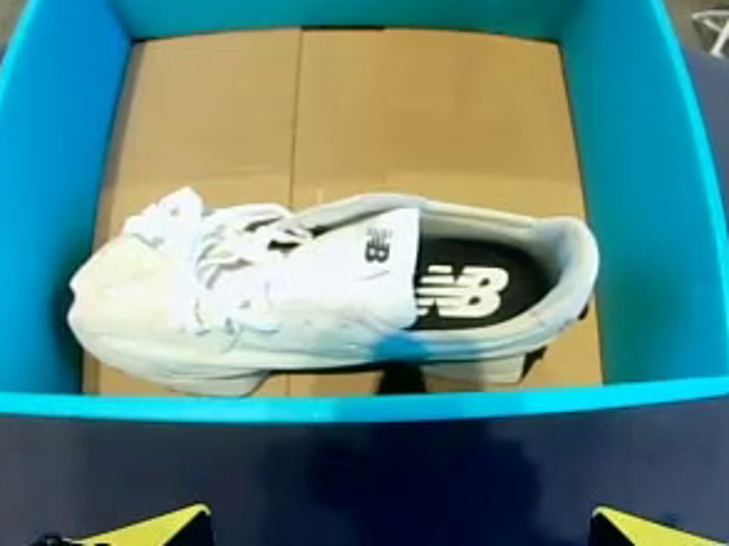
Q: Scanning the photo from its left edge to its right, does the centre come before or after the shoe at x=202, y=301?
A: after
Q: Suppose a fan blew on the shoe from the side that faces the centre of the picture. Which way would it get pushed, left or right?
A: left
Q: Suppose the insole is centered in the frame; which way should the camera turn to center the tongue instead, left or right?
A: left
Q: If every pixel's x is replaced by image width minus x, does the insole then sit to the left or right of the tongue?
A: left
